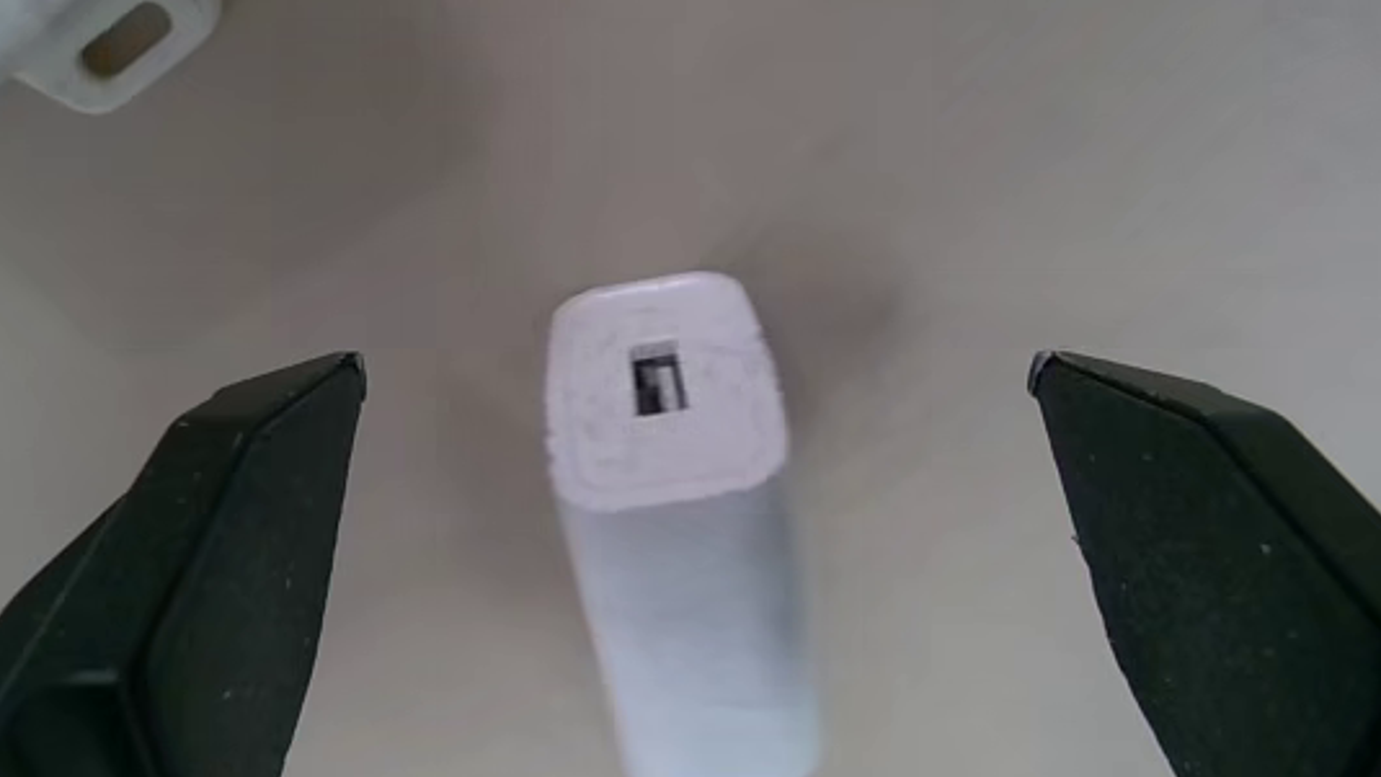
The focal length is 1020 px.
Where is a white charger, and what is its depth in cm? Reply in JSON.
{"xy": [662, 391], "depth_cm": 10.1}
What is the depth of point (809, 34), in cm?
10.3
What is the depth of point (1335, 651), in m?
0.062
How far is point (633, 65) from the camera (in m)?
0.104
